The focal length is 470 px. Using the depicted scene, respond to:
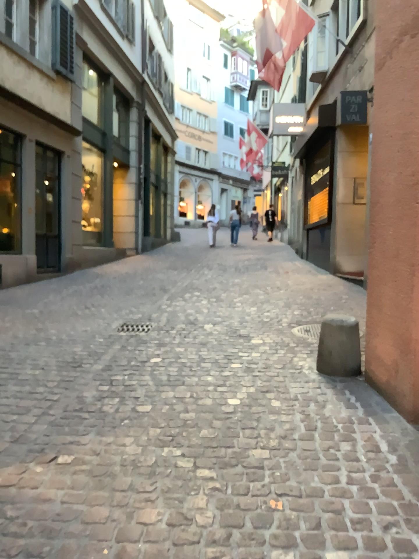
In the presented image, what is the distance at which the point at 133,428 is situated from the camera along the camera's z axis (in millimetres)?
2643

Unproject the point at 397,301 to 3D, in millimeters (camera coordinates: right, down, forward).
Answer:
(1169, 173, 2912)

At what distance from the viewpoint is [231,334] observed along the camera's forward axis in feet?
15.2

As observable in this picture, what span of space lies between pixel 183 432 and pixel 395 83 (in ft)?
8.06

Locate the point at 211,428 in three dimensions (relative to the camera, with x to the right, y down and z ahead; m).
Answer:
(0.02, 0.87, 2.63)

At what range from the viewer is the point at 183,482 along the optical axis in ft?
6.91

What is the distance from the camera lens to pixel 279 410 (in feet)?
9.36

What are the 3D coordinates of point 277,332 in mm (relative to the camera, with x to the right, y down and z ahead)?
(694, 592, 4754)

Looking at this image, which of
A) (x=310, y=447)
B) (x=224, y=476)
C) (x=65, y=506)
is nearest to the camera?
(x=65, y=506)

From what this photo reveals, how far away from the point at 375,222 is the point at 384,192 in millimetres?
206

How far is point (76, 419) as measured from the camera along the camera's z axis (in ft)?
9.04

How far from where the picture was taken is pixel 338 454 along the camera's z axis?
235 centimetres

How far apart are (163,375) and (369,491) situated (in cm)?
178

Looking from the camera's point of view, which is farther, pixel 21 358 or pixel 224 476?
pixel 21 358

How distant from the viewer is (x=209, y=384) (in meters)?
3.30

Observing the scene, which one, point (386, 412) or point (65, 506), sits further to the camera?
point (386, 412)

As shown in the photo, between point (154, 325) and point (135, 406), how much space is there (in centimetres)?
205

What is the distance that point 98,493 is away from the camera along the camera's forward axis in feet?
6.66

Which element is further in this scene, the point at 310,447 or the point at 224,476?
the point at 310,447

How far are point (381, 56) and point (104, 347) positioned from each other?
311cm

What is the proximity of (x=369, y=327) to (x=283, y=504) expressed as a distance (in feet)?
5.18

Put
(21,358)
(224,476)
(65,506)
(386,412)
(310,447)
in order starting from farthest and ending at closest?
(21,358), (386,412), (310,447), (224,476), (65,506)

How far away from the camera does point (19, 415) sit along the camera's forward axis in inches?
111
